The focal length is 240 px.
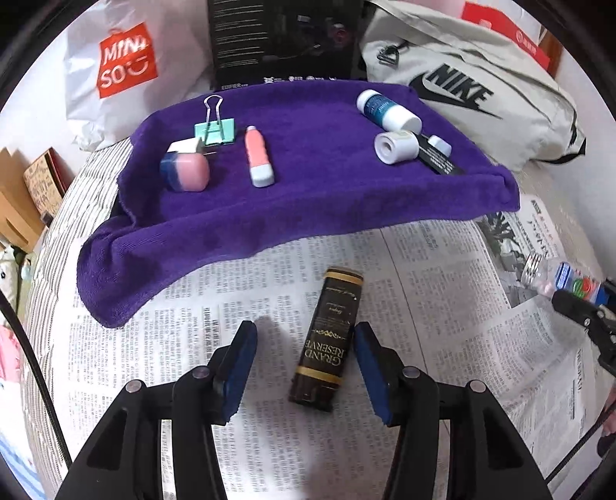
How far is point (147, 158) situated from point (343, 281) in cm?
20.1

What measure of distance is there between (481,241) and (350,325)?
0.143 meters

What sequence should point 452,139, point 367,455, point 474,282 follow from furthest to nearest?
point 452,139
point 474,282
point 367,455

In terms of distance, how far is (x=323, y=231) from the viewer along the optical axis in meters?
0.146

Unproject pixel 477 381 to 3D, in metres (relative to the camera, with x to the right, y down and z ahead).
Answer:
(0.064, 0.043, 0.063)

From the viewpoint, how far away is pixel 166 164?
140 mm

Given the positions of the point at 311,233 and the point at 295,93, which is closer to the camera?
the point at 311,233

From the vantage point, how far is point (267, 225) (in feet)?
0.427

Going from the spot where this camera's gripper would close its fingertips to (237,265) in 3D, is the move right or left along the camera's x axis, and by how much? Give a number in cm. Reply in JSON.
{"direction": "left", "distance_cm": 4.2}

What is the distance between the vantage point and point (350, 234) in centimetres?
15.7

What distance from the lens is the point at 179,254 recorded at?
0.404ft

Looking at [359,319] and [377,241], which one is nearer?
[359,319]

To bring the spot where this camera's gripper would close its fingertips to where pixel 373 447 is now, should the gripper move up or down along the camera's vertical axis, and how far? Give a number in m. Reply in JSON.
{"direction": "down", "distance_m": 0.058}

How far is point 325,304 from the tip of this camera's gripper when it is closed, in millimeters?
20

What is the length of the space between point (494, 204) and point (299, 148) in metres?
0.197

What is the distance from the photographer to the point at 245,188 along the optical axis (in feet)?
0.556

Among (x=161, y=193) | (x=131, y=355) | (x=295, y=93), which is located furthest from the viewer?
(x=295, y=93)

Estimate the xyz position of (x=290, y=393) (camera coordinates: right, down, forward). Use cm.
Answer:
(-0.7, 6.4, 10.8)

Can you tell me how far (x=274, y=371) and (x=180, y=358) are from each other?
0.055m

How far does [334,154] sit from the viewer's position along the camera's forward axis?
0.635 feet

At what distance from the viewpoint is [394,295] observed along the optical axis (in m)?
0.138

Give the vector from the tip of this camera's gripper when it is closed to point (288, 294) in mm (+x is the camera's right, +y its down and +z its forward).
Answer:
(-9, -19, 6)

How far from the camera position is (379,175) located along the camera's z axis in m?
0.182

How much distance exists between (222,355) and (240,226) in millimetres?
69

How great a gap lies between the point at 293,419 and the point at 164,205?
0.176 meters

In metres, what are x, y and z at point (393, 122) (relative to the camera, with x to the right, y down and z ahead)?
(0.090, -0.147, 0.195)

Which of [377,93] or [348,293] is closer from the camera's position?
[348,293]
